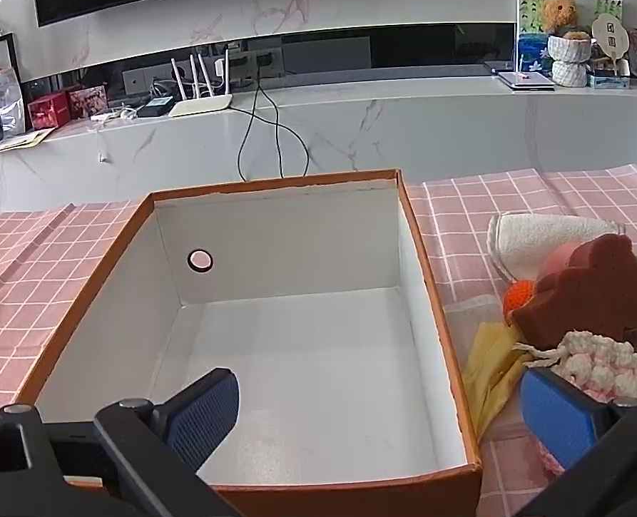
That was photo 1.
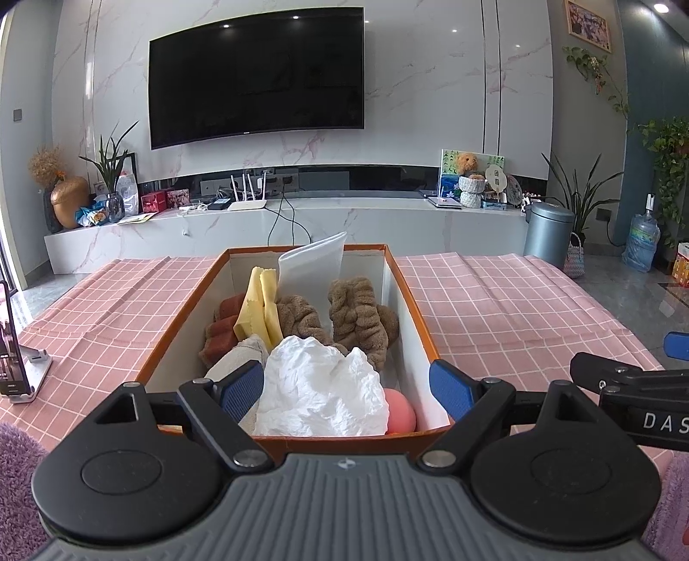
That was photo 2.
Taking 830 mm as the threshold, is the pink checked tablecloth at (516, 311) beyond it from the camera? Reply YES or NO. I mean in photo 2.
NO
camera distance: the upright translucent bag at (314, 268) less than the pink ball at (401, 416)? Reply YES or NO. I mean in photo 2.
NO
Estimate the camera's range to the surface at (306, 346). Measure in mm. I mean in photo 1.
Looks like 430 mm.
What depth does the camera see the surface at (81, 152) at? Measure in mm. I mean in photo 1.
1674 mm from the camera.
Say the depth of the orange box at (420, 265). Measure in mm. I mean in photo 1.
The orange box at (420, 265) sits about 311 mm away.
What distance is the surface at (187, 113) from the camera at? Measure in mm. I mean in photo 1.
Looks like 1607 mm.
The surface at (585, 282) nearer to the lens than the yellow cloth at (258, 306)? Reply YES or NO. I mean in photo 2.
NO
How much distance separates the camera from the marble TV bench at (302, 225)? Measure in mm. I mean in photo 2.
It's 1582 mm away.
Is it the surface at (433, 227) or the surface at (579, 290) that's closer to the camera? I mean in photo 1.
Closer: the surface at (579, 290)
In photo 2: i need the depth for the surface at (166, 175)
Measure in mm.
Somewhere near 1684 mm.
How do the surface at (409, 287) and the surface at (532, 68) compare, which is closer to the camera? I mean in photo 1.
the surface at (409, 287)
